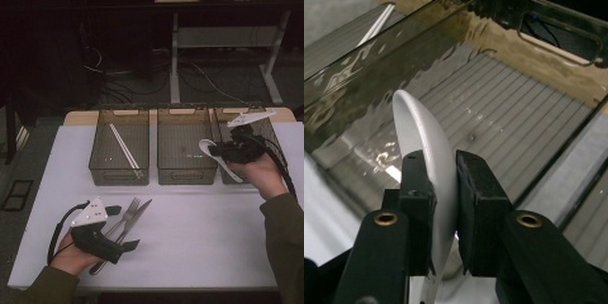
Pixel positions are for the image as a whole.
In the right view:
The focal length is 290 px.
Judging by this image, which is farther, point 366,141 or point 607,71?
point 607,71

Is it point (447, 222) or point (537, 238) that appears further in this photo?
point (447, 222)

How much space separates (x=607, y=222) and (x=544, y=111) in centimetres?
12.0

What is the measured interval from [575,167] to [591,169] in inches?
0.51

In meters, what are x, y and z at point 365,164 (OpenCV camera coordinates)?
(-0.083, 0.012, 0.254)

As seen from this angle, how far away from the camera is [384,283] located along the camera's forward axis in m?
0.049

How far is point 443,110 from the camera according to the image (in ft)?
0.983

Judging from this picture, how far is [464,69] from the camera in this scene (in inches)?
13.36

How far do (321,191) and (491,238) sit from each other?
0.203 metres

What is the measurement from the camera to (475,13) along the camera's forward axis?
303 mm

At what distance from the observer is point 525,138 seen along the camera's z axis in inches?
11.26

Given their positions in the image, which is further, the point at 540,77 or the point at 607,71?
the point at 540,77

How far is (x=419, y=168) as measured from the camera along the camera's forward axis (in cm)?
9.1

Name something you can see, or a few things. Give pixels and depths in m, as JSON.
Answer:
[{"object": "spoon", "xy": [427, 134], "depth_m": 0.100}]

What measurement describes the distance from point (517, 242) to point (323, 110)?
20.5cm

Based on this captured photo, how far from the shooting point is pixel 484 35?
34.1 cm

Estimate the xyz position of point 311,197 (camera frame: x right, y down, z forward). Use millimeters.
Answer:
(-125, 40, 232)

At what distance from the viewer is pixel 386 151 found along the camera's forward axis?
0.866 feet
